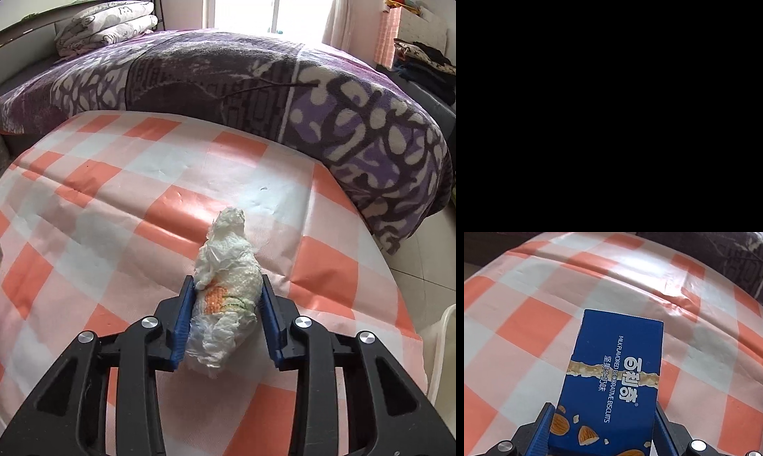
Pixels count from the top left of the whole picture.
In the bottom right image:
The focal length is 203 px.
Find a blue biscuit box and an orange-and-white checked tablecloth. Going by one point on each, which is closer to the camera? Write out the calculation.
Blue biscuit box: at (613, 389), depth ≈ 10.8 cm
Orange-and-white checked tablecloth: at (475, 344), depth ≈ 16.6 cm
Depths: 10.8 < 16.6
Closer: blue biscuit box
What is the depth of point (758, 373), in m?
0.17
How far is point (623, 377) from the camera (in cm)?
11.2
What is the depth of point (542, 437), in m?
0.09
